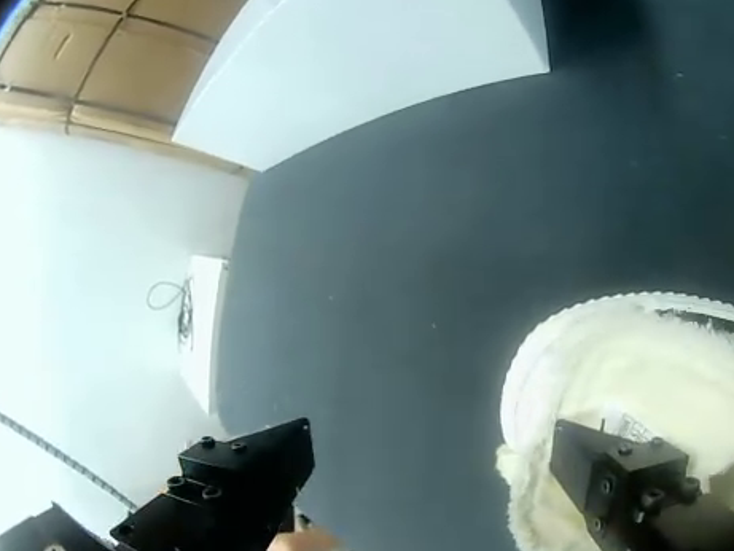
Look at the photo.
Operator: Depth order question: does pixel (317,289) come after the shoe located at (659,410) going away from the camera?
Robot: Yes
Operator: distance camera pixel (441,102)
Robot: ~23.7 centimeters
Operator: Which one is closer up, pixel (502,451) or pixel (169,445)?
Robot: Pixel (502,451)
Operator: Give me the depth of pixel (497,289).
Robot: ~18.3 centimeters
